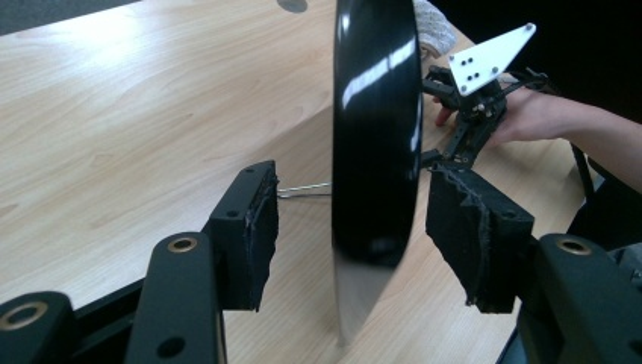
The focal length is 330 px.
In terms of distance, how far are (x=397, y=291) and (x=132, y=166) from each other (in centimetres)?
29.7

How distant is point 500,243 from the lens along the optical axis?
74mm

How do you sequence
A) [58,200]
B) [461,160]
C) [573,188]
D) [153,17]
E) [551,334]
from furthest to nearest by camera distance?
[573,188], [153,17], [461,160], [58,200], [551,334]

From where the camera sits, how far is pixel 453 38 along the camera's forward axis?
474 mm

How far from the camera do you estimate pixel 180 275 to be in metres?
0.062

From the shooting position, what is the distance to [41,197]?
0.291 metres

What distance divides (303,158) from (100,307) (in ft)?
1.065

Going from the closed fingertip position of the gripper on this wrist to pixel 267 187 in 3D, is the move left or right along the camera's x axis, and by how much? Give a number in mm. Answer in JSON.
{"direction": "left", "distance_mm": 25}

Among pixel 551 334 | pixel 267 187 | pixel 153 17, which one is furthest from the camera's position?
pixel 153 17

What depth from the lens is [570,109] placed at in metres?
0.370

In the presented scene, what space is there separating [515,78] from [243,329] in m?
0.398

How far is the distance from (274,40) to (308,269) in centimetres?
31.9

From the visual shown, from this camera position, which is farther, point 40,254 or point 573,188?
point 573,188

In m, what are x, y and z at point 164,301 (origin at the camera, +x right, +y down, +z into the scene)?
(-0.027, 0.020, 0.056)

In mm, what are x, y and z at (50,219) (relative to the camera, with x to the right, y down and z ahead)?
(-237, 32, 286)

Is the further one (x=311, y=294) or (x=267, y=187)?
(x=311, y=294)

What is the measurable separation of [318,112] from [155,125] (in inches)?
7.48

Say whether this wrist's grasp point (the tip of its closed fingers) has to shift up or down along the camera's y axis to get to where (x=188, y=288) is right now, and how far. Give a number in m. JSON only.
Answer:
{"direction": "down", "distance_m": 0.017}

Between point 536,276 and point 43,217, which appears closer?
point 536,276

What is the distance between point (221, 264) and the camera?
75 millimetres

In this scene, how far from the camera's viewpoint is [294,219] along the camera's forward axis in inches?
13.64

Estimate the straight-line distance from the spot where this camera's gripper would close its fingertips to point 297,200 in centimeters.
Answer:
24.8

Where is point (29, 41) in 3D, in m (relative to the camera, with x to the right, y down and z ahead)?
(-0.320, -0.154, 0.359)

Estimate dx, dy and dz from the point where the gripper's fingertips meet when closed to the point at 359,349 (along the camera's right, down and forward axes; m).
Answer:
(0.026, 0.154, 0.193)

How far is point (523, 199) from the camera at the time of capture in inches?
17.68

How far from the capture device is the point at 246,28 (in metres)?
0.456

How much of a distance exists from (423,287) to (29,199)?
384 millimetres
